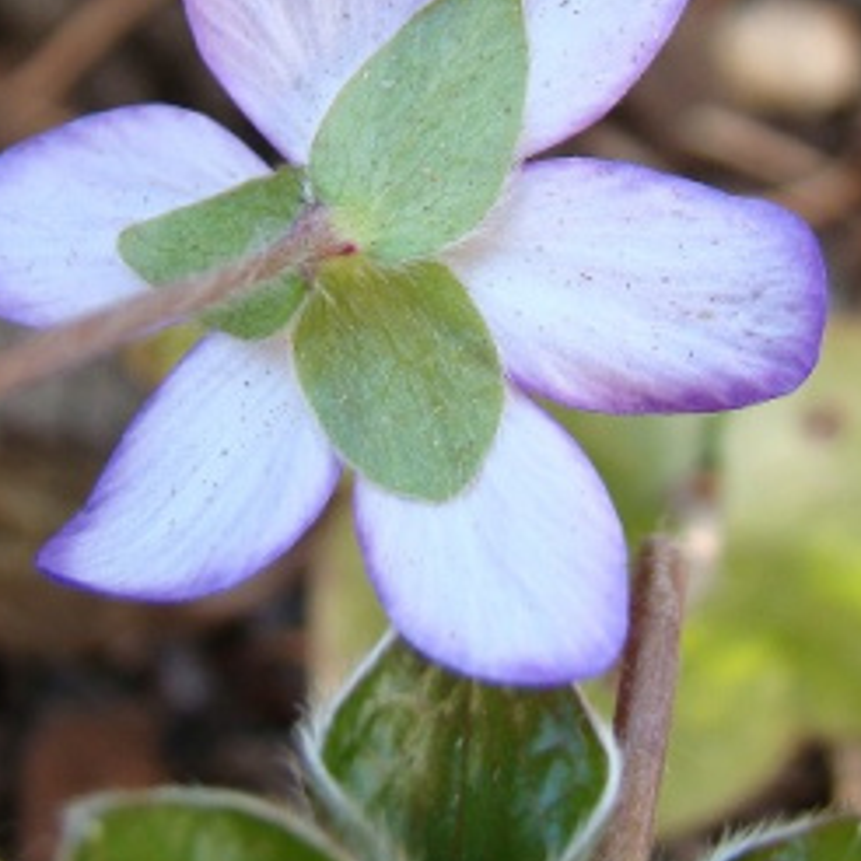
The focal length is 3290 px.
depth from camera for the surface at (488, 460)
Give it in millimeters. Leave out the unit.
97
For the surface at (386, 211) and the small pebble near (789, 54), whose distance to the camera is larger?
small pebble near (789, 54)
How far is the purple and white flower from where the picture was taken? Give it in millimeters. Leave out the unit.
99
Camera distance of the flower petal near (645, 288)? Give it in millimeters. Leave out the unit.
97
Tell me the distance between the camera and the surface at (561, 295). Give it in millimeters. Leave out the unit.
98
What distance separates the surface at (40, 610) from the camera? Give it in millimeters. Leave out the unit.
151
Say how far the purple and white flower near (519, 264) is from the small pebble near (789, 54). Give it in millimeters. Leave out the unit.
73
